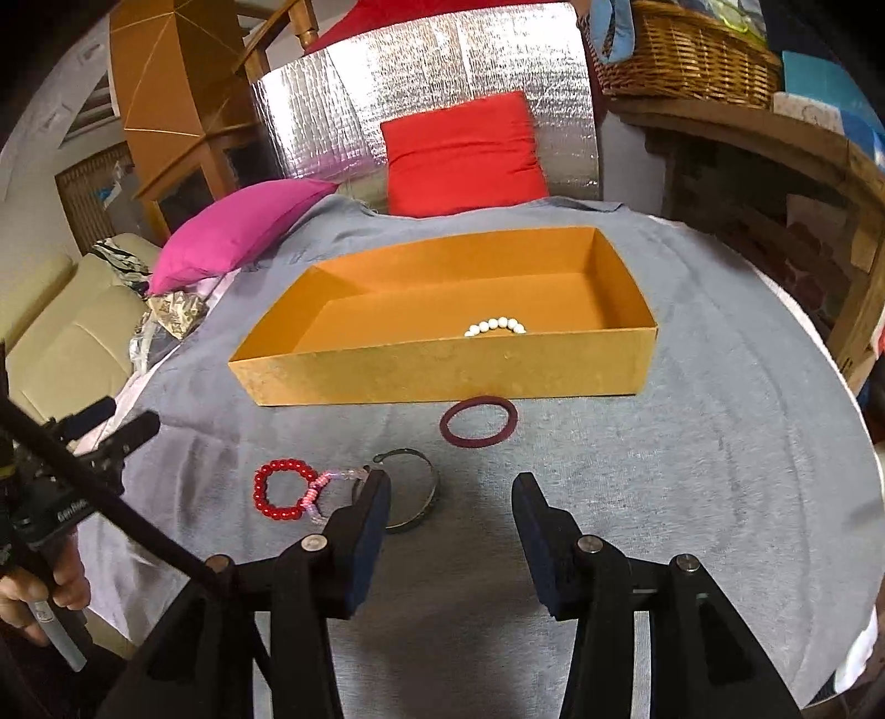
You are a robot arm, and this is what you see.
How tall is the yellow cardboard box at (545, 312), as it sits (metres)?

0.061

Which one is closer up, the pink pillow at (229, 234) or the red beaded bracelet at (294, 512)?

red beaded bracelet

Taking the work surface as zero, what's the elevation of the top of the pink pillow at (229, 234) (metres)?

0.185

